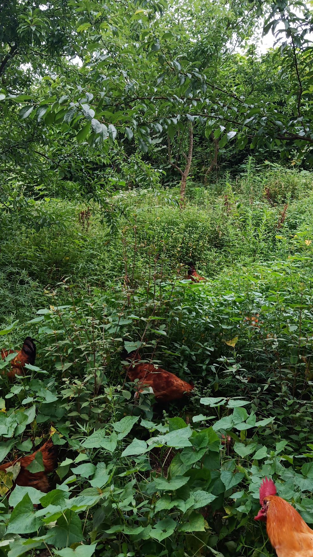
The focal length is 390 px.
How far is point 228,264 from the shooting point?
194 inches

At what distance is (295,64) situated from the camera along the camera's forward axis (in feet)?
6.20

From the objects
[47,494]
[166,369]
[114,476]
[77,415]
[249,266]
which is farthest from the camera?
[249,266]

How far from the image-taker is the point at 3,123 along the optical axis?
354cm

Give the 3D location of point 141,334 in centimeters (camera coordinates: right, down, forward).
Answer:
(-10, 37, 267)

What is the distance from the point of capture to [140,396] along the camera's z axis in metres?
2.21

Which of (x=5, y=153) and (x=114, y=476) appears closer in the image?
(x=114, y=476)

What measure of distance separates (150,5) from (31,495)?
10.9ft

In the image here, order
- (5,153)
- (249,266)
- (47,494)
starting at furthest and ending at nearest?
(249,266) → (5,153) → (47,494)

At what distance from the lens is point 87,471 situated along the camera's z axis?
1646mm

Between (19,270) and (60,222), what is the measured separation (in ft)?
2.29

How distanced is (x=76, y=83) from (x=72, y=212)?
283 cm

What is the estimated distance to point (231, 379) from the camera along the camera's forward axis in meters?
2.42

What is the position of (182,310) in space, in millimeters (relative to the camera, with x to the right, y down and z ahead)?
(177, 214, 2705)

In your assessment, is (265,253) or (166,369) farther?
(265,253)

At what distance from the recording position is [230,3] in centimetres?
812

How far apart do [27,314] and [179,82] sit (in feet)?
6.90

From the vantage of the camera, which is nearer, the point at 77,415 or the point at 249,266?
the point at 77,415

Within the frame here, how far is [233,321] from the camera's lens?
107 inches

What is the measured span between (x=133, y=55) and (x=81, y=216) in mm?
3328

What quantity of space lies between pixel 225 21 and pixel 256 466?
8159 millimetres

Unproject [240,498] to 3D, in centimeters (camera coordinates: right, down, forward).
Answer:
(34, 89, 167)

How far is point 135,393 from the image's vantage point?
7.42 ft
